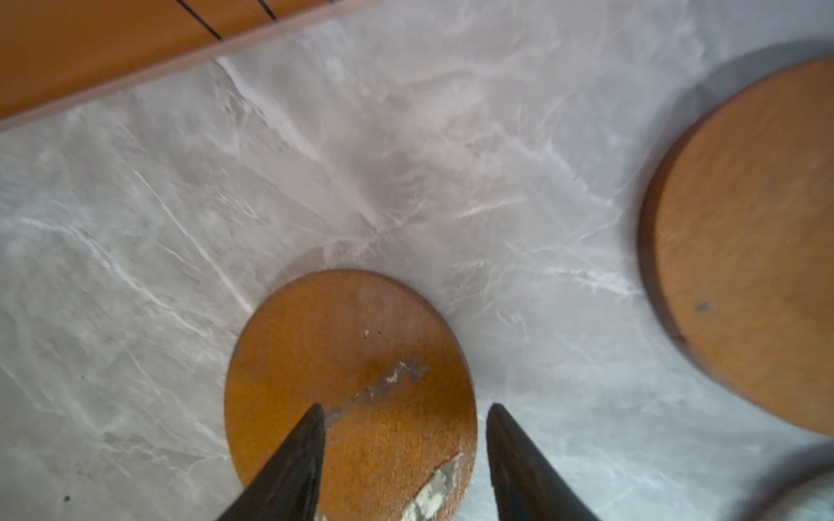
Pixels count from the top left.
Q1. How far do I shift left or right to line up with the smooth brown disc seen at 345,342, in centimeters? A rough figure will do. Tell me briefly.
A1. 2 cm to the left, approximately.

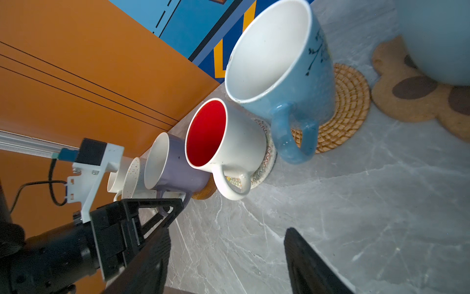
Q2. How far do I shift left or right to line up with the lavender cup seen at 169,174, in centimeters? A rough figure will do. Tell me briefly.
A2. 8 cm to the left, approximately.

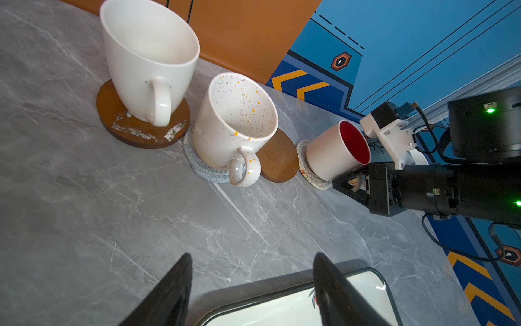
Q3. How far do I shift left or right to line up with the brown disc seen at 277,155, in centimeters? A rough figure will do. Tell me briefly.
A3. 5 cm to the right, approximately.

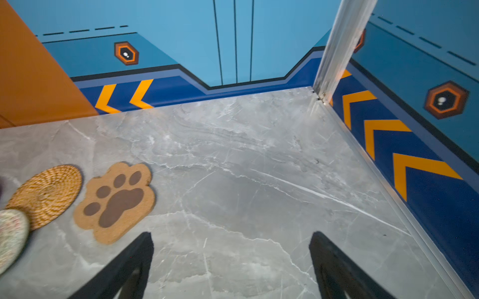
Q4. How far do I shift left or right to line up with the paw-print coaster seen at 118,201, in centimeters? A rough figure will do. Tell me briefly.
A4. 18 cm to the left, approximately.

